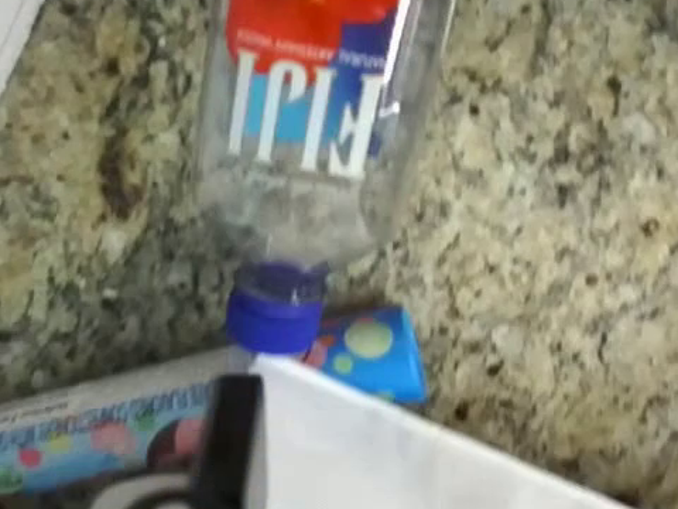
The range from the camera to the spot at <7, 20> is 28.7 cm.
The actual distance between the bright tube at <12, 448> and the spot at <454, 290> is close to 16.7 cm.
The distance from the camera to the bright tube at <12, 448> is 36.3 cm.
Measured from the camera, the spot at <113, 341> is 38.2 cm away.
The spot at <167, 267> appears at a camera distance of 36.9 cm.
